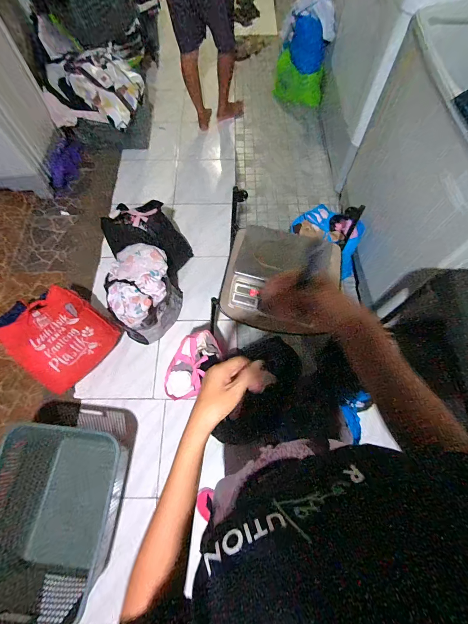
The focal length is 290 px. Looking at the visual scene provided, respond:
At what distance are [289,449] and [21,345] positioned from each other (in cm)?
125.9

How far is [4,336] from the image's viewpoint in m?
1.179

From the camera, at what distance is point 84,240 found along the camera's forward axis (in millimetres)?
1796

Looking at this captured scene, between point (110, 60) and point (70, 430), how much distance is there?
6.632 ft

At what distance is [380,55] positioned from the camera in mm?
1322

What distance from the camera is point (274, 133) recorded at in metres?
2.077

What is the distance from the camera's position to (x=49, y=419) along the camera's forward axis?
4.156ft

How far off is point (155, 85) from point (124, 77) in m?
0.650

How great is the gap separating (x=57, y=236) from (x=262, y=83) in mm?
1893

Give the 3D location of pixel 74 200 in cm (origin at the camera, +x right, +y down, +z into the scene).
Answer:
(-99.5, -70.0, 178.5)

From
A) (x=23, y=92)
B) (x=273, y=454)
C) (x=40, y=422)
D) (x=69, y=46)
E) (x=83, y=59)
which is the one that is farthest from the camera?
(x=69, y=46)

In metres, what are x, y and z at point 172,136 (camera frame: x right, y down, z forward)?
(-0.449, -1.272, 2.075)

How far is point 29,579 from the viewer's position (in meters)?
1.066

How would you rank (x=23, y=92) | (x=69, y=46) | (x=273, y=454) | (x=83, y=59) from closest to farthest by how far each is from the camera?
(x=273, y=454)
(x=23, y=92)
(x=83, y=59)
(x=69, y=46)

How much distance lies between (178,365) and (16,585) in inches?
38.37

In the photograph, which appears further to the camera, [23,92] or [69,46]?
[69,46]

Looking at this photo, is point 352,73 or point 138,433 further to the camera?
point 352,73

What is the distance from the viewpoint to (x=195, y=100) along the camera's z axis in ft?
6.543

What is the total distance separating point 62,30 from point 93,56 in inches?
23.58

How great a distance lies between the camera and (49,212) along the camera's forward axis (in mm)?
1716

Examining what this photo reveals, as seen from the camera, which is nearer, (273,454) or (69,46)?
(273,454)

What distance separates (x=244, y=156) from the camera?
2030 millimetres

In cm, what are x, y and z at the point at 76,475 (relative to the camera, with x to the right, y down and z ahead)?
(-70.9, 73.5, 128.3)
